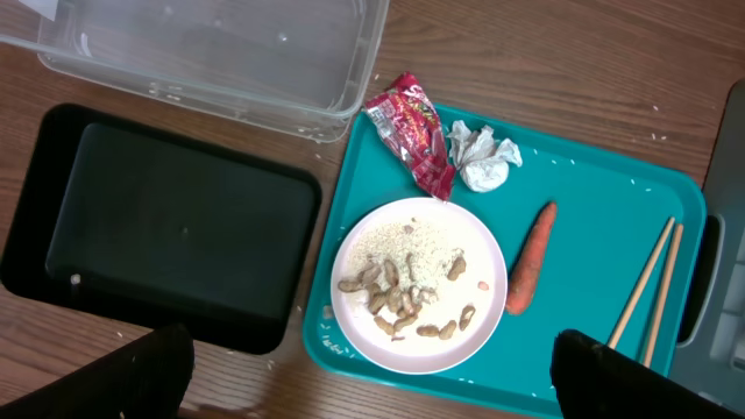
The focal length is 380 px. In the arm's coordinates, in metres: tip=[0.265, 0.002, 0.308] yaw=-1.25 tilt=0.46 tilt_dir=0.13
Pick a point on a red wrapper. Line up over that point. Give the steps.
Red wrapper: at (402, 114)
Where the gripper would land: (345, 243)
Error right in the picture ≈ 0.057 m
Error up in the picture ≈ 0.131 m
Picture right, in the arm's axes = (cos(yaw), sin(yaw)) = (cos(-1.25), sin(-1.25)) = (0.315, -0.949)
Picture up, in the arm's axes = (-sin(yaw), cos(yaw)) = (0.949, 0.315)
Move = error right * picture right + error up * picture up = 0.057 * (0.315, -0.949) + 0.131 * (0.949, 0.315) = (0.142, -0.013) m
Target = tip + move = (0.265, 0.002) + (0.142, -0.013) = (0.407, -0.011) m
Distance to move = sqrt(0.142^2 + (-0.013)^2) = 0.143 m
Lined up to begin with (within 0.02 m)? 0.143 >= 0.02, so no
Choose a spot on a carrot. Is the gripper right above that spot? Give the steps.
Carrot: at (526, 272)
Where the gripper would land: (345, 243)
Error right in the picture ≈ 0.192 m
Error up in the picture ≈ -0.031 m
Picture right, in the arm's axes = (cos(yaw), sin(yaw)) = (cos(-1.25), sin(-1.25)) = (0.315, -0.949)
Picture up, in the arm's axes = (-sin(yaw), cos(yaw)) = (0.949, 0.315)
Move = error right * picture right + error up * picture up = 0.192 * (0.315, -0.949) + (-0.031) * (0.949, 0.315) = (0.031, -0.192) m
Target = tip + move = (0.265, 0.002) + (0.031, -0.192) = (0.296, -0.190) m
Distance to move = sqrt(0.031^2 + (-0.192)^2) = 0.194 m
Lined up (within 0.02 m)? 0.194 >= 0.02, so no
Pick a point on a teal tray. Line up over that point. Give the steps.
Teal tray: at (617, 193)
Where the gripper would land: (345, 243)
Error right in the picture ≈ 0.312 m
Error up in the picture ≈ 0.055 m
Picture right, in the arm's axes = (cos(yaw), sin(yaw)) = (cos(-1.25), sin(-1.25)) = (0.315, -0.949)
Picture up, in the arm's axes = (-sin(yaw), cos(yaw)) = (0.949, 0.315)
Move = error right * picture right + error up * picture up = 0.312 * (0.315, -0.949) + 0.055 * (0.949, 0.315) = (0.150, -0.279) m
Target = tip + move = (0.265, 0.002) + (0.150, -0.279) = (0.415, -0.277) m
Distance to move = sqrt(0.150^2 + (-0.279)^2) = 0.317 m
Lined up to begin with (within 0.02 m)? 0.317 >= 0.02, so no
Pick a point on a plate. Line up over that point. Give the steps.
Plate: at (438, 355)
Where the gripper would land: (345, 243)
Error right in the picture ≈ 0.103 m
Error up in the picture ≈ -0.123 m
Picture right, in the arm's axes = (cos(yaw), sin(yaw)) = (cos(-1.25), sin(-1.25)) = (0.315, -0.949)
Picture up, in the arm's axes = (-sin(yaw), cos(yaw)) = (0.949, 0.315)
Move = error right * picture right + error up * picture up = 0.103 * (0.315, -0.949) + (-0.123) * (0.949, 0.315) = (-0.084, -0.136) m
Target = tip + move = (0.265, 0.002) + (-0.084, -0.136) = (0.181, -0.134) m
Distance to move = sqrt((-0.084)^2 + (-0.136)^2) = 0.160 m
Lined up to begin with (within 0.02 m)? 0.160 >= 0.02, so no
